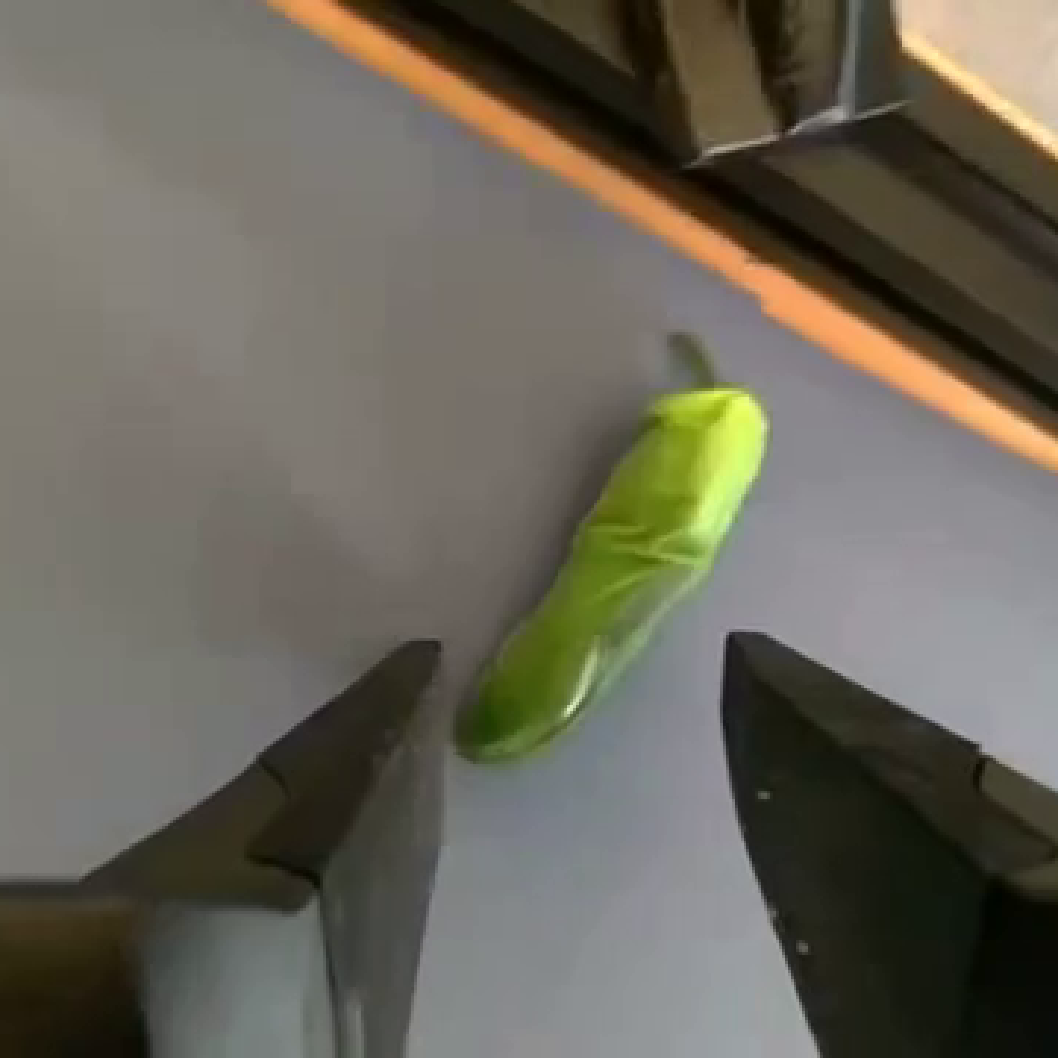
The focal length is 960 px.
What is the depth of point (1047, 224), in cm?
11.5
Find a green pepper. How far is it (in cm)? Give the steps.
Position in the image: (645, 545)
Edges: (519, 756), (727, 388)
Size in the image = √((727 - 519)² + (756 - 388)²) = 423 px
Actual size ≈ 5.1 cm
Depth = focal length · actual size / size in the image = 960 · 5.1 / 423 = 11.6 cm
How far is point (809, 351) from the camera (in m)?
0.13
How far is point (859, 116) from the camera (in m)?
0.09
